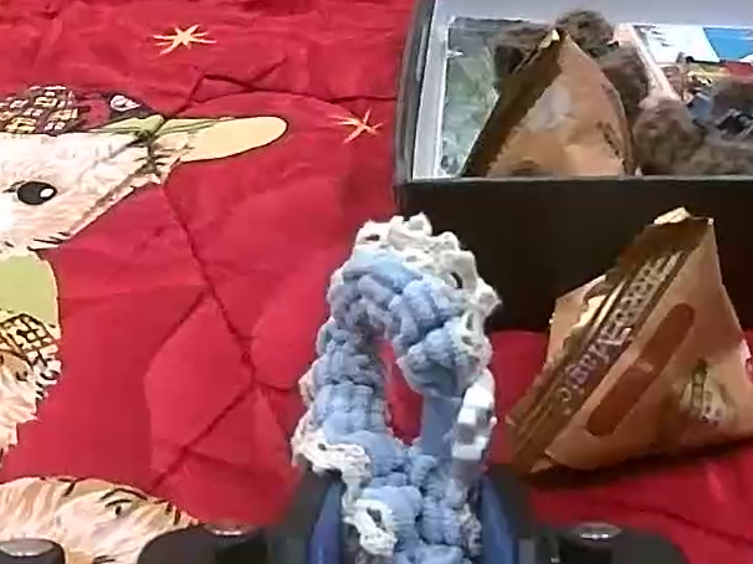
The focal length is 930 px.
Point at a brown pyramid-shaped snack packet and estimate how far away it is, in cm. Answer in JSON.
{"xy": [645, 372], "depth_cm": 17.5}
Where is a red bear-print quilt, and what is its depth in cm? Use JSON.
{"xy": [3, 271], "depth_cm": 25.9}
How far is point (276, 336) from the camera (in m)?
0.230
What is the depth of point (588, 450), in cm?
18.0
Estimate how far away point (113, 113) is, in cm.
35.1
